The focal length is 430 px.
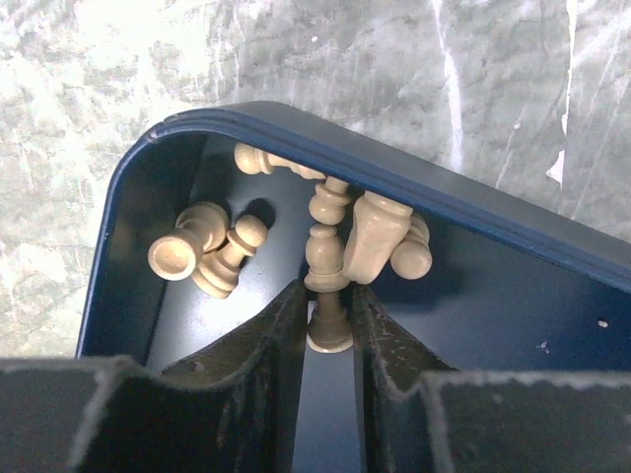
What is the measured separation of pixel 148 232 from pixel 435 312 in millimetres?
99

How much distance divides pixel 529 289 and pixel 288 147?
0.352 feet

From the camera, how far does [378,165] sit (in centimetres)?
8.6

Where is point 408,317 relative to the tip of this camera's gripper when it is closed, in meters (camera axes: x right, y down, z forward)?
(0.029, 0.011, 0.004)

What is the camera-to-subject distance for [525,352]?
0.501 feet

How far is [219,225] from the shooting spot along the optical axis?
138 mm

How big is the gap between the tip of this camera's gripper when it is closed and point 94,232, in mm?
86

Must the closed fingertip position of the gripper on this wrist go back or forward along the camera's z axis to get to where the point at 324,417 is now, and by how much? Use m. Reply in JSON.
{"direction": "forward", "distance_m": 0.022}

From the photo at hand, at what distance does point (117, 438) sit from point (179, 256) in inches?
3.40

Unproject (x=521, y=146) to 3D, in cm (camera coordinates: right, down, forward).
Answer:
(6.6, -2.9, 13.1)

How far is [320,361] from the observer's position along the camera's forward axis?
0.533 ft

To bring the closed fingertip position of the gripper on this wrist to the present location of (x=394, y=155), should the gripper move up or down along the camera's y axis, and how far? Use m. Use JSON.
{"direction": "up", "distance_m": 0.040}

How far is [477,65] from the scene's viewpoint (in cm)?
12.5

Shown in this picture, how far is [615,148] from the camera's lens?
12.8 cm

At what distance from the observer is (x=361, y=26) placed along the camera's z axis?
0.409 feet

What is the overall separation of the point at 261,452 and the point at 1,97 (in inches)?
5.55

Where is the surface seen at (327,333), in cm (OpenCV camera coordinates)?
(0.4, 3.2, 13.9)

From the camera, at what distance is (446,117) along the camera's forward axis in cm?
13.1

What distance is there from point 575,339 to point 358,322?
9.6 centimetres

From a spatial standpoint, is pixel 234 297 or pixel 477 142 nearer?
pixel 477 142

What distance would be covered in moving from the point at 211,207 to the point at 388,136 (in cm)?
6.1

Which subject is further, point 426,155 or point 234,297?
point 234,297

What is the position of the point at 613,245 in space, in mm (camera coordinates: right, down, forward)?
(83, 3, 111)

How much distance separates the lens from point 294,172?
13.8 cm
